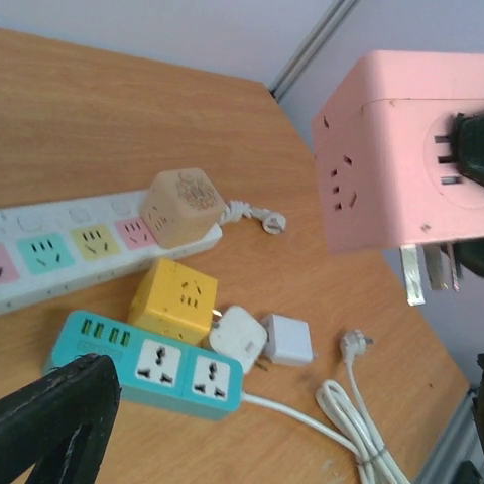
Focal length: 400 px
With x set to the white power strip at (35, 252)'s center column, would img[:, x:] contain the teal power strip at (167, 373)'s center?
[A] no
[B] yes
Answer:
B
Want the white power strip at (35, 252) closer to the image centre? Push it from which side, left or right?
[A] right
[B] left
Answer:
B
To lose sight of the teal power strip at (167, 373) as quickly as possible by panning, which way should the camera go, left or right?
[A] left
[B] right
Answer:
B
